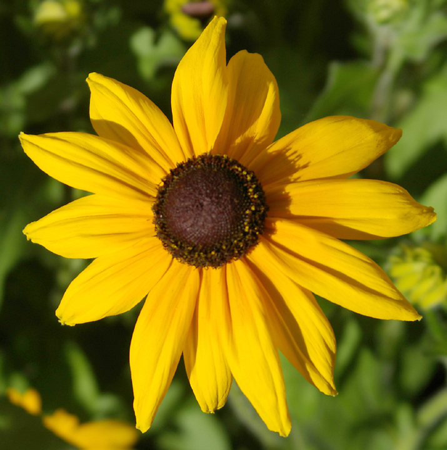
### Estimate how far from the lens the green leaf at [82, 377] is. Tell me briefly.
Somewhere near 21.8 centimetres.

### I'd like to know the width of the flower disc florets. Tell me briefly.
I'd estimate 2.1 centimetres.

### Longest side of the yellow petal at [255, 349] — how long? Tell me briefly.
It measures roughly 3.1 centimetres.

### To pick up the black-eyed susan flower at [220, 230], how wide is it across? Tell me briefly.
Probably around 8.0 centimetres.

